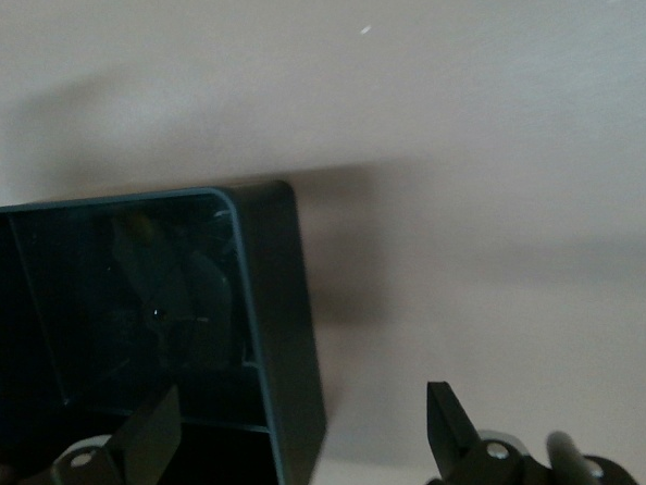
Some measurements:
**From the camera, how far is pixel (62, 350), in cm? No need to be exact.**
41 cm.

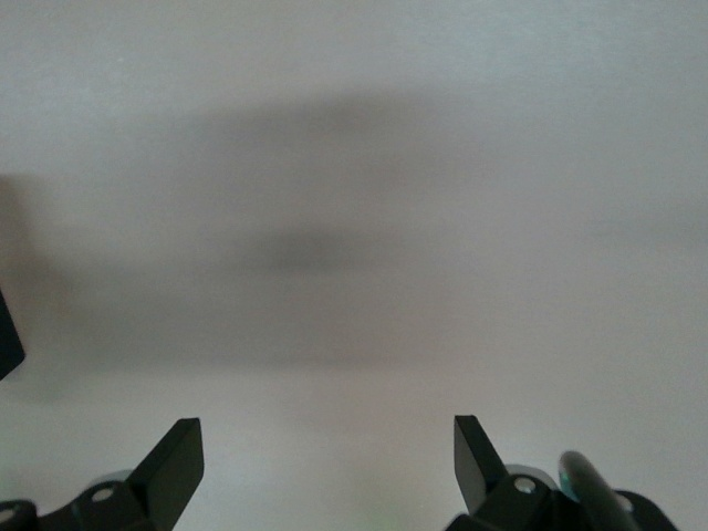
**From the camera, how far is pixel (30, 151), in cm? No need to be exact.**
40 cm.

